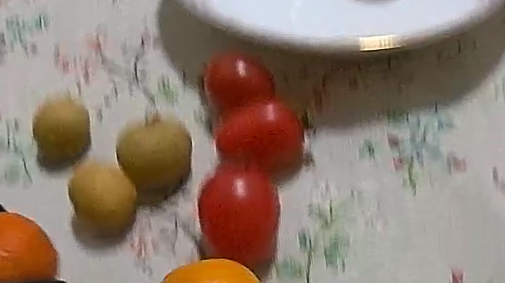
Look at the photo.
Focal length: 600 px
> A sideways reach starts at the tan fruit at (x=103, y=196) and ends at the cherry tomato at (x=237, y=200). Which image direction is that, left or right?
right
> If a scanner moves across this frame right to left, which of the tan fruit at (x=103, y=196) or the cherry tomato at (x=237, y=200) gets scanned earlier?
the cherry tomato
